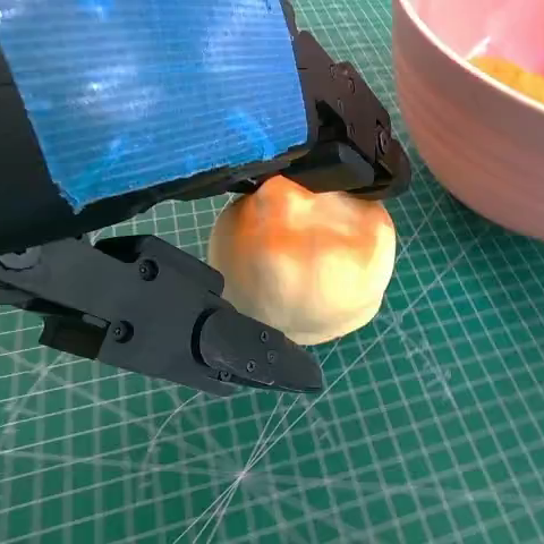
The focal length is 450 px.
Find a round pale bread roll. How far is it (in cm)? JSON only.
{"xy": [305, 260], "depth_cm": 12.8}
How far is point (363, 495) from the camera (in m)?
0.16
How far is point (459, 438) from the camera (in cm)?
17.2
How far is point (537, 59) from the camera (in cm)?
26.7
